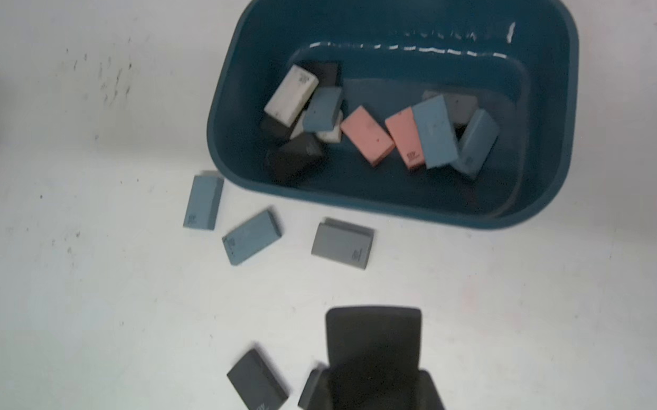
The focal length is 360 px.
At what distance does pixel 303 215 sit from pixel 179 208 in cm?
12.1

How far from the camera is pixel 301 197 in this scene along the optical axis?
236 mm

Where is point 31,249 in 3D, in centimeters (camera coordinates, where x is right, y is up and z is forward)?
(-28.3, -3.9, 38.4)

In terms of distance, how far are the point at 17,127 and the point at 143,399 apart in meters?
0.316

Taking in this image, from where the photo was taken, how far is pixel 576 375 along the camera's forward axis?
8.68 inches

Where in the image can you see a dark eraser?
(311, 388)

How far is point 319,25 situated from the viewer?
0.311 meters

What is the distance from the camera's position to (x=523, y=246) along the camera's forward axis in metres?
0.246

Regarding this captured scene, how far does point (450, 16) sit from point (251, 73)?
0.165m

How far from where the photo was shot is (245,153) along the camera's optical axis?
0.951ft

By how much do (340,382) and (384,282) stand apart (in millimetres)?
188

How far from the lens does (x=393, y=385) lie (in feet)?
0.284

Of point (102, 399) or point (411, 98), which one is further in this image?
point (102, 399)

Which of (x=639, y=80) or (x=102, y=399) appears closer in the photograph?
(x=639, y=80)

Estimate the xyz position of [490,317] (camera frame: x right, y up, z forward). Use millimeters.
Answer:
(116, -75, 243)

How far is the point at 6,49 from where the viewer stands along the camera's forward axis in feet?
1.528

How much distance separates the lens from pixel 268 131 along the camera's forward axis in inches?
12.13
